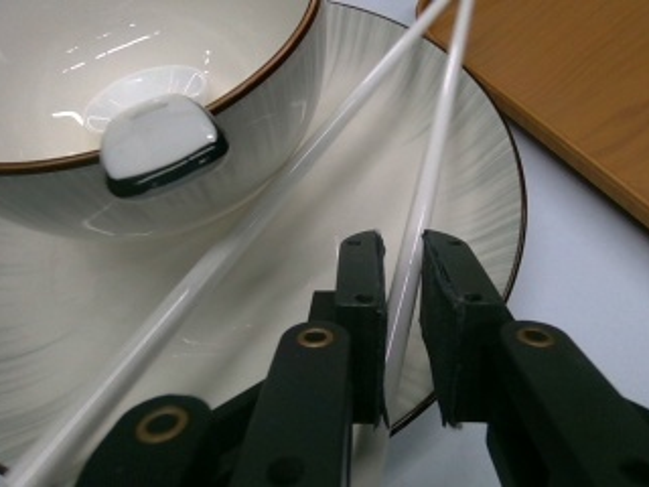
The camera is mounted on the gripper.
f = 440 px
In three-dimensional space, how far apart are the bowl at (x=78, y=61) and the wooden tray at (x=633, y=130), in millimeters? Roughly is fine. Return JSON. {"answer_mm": 202}
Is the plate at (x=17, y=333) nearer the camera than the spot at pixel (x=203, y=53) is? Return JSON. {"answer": true}
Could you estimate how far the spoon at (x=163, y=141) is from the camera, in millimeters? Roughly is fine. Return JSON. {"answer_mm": 64}
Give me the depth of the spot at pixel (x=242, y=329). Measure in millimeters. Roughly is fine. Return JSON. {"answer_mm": 135}
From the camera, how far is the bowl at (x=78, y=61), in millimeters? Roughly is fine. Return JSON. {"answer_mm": 149}
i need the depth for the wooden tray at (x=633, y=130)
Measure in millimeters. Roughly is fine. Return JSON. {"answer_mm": 163}
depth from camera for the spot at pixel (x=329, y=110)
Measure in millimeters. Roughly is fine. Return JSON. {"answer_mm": 176}
